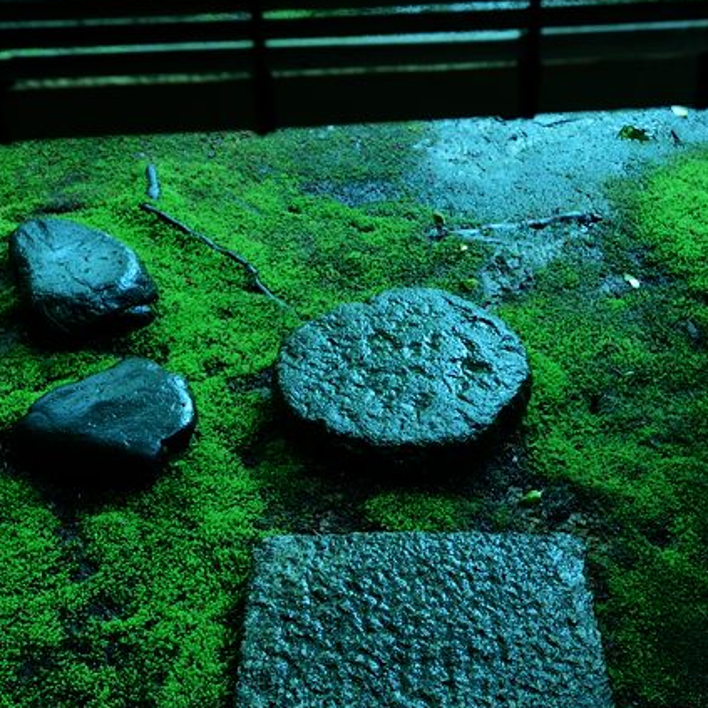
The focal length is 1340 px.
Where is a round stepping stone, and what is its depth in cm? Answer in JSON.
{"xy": [402, 375], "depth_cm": 212.1}
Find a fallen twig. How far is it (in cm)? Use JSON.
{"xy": [514, 226], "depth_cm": 263.1}
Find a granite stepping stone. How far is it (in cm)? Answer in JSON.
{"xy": [419, 628], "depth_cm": 178.9}
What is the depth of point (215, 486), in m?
2.052
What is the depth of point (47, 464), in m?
2.060
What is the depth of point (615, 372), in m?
2.263
